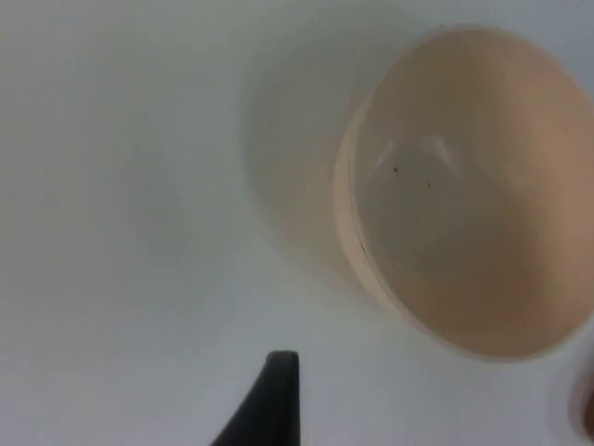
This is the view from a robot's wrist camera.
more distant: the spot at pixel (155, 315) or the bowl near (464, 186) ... The bowl near (464, 186).
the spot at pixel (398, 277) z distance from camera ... 299 mm.
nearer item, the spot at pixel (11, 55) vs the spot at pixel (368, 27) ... The spot at pixel (11, 55).
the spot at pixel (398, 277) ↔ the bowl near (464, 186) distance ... 67 mm.
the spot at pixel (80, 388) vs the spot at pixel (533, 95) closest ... The spot at pixel (80, 388).
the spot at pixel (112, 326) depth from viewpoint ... 245 mm.
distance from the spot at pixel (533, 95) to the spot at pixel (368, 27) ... 97 mm.
